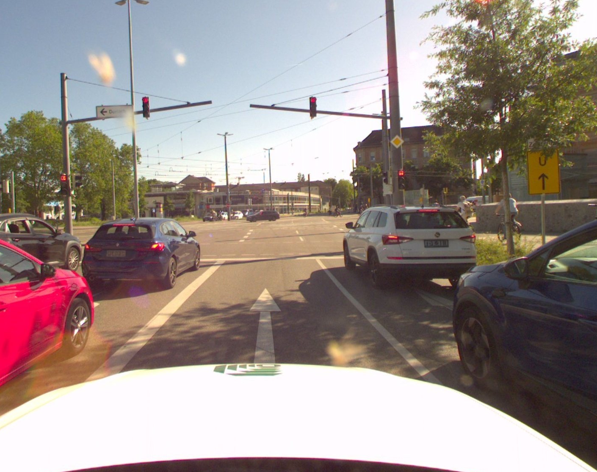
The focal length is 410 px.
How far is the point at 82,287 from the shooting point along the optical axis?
4.34 m

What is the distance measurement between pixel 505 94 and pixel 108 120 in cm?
1370

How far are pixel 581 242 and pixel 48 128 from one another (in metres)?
73.3

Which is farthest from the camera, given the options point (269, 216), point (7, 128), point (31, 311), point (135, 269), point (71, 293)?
point (7, 128)

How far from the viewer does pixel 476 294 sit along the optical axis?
3.80 m

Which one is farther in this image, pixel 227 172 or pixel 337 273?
pixel 227 172

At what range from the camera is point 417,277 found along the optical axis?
7.83 m

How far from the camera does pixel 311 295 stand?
7.66m

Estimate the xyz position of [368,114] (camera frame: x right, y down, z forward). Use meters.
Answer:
(2.84, -5.09, 17.70)

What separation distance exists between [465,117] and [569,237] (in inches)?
305

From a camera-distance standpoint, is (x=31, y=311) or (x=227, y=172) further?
(x=227, y=172)

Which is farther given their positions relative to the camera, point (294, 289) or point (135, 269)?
point (294, 289)

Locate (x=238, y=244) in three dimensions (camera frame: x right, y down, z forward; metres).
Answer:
(-3.03, 0.41, 19.62)

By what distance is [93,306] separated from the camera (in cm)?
473

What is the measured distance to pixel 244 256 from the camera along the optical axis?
14.0 m

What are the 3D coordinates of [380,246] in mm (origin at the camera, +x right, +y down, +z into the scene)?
(1470, 182, 8103)

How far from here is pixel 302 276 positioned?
980cm

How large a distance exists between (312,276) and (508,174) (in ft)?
15.8

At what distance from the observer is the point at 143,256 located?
7574 mm

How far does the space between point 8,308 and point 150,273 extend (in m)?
4.66

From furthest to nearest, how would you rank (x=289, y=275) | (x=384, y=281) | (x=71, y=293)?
(x=289, y=275)
(x=384, y=281)
(x=71, y=293)

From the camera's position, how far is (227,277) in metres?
9.66

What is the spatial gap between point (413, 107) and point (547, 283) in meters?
8.60
